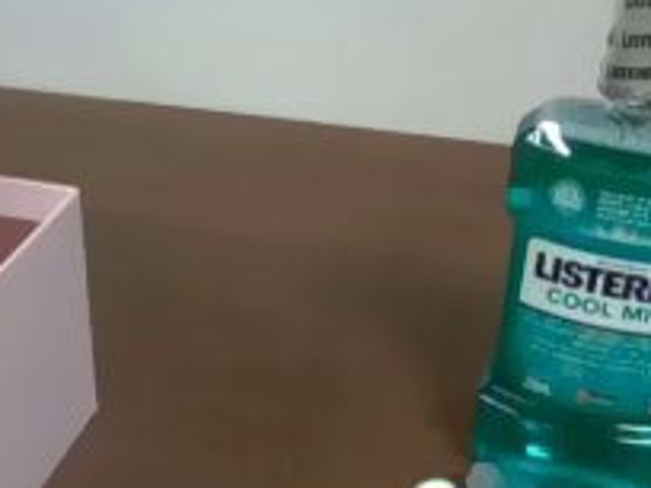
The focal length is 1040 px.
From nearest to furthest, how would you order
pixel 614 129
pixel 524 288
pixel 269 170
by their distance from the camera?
pixel 614 129 < pixel 524 288 < pixel 269 170

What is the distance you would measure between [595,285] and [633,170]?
0.040 meters

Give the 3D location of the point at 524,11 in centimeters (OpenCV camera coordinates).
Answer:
(11.3, -13.2, 58.6)

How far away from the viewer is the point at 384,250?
1.678 feet

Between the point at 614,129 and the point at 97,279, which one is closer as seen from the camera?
the point at 614,129

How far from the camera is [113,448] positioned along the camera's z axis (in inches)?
14.79

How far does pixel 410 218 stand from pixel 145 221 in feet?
0.446

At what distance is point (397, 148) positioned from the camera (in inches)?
24.28

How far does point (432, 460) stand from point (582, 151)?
0.135 m

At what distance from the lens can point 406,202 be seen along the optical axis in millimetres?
554

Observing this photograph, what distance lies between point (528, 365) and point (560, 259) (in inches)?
1.72

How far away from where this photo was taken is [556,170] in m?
0.308

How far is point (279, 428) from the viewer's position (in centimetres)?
38.9

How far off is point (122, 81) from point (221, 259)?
21.2 centimetres

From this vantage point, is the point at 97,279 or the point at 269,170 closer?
the point at 97,279

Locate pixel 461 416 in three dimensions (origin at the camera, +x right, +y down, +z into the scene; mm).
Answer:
(52, 66, 401)

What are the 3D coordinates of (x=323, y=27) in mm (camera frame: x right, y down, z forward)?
(-1, -129, 614)

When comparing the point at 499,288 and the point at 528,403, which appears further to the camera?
the point at 499,288

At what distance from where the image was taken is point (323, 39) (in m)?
0.618

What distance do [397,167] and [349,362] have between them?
193mm

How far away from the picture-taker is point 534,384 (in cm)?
34.6

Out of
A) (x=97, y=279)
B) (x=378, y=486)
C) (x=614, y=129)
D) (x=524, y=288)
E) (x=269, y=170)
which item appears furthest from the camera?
(x=269, y=170)

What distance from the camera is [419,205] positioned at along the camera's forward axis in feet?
1.820
